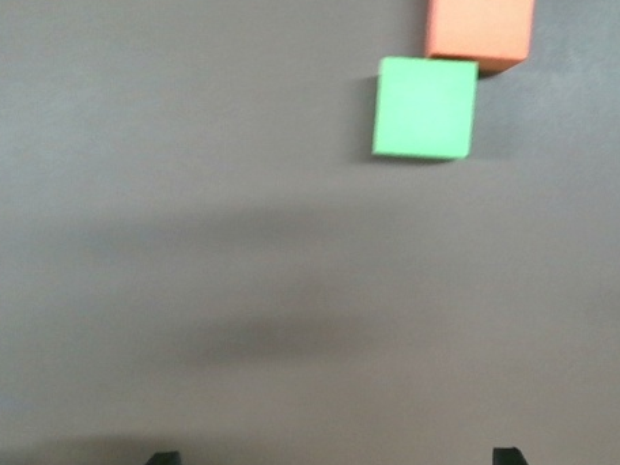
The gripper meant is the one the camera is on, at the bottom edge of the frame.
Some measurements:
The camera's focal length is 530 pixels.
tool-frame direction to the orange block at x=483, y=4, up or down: up
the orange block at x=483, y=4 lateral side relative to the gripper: right
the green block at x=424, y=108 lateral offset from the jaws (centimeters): right: 4.6
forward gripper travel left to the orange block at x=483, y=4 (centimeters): 18.7
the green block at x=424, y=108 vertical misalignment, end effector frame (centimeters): up: 14.0
